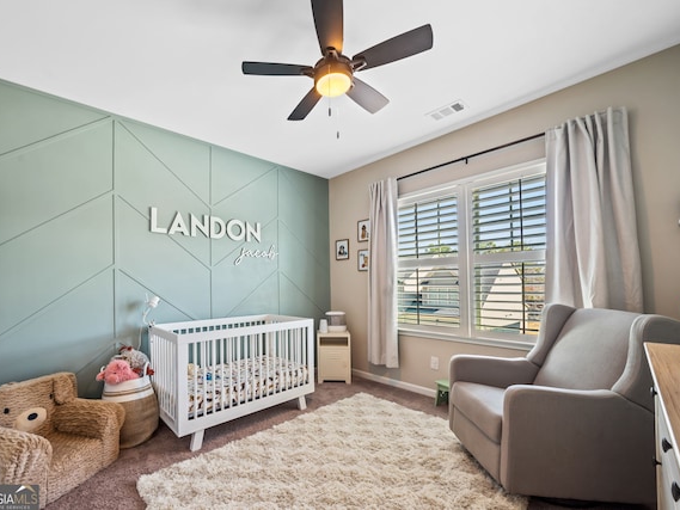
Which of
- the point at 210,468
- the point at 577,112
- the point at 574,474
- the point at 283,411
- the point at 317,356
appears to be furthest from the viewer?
the point at 317,356

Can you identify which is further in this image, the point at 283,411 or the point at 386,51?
the point at 283,411

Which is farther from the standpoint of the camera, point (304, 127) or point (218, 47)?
point (304, 127)

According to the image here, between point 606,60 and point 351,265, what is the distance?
2779mm

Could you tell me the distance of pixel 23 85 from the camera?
7.22 feet

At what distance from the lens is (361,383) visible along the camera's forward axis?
11.1 ft

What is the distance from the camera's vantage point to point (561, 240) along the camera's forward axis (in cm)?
215

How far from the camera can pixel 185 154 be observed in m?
2.97

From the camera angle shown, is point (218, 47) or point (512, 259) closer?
point (218, 47)

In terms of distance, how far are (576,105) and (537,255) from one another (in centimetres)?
107

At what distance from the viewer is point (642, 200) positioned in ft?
6.30

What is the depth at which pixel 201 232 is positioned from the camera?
304cm

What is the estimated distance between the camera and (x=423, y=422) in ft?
7.91

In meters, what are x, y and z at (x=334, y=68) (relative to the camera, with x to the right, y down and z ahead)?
(-0.03, -0.92, 1.58)

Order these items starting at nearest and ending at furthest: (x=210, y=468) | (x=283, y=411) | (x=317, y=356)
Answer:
(x=210, y=468) < (x=283, y=411) < (x=317, y=356)

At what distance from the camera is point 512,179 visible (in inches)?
100

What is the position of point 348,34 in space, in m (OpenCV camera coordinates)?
(0.05, -1.23, 1.77)

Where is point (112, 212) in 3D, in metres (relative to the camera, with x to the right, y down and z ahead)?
(-1.80, -0.34, 2.55)

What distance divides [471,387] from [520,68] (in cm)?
207

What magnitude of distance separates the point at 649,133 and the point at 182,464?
3458 mm

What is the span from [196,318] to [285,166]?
193 cm

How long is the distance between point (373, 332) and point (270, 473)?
1.80 metres

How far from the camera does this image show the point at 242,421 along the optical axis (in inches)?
99.5
